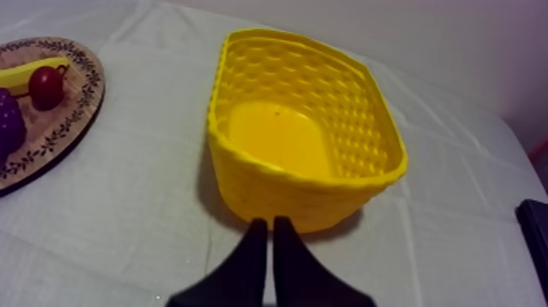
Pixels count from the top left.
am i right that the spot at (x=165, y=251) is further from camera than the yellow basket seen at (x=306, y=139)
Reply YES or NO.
NO.
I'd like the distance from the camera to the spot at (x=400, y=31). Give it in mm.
Somewhere near 583 millimeters.
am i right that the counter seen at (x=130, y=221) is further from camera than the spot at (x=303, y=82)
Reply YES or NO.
NO.
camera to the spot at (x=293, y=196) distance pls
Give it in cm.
The spot at (x=293, y=196) sits about 22.9 centimeters away.
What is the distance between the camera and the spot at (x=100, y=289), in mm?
It's 209 millimeters away.
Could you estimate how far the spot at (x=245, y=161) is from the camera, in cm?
21.1 centimeters from the camera.
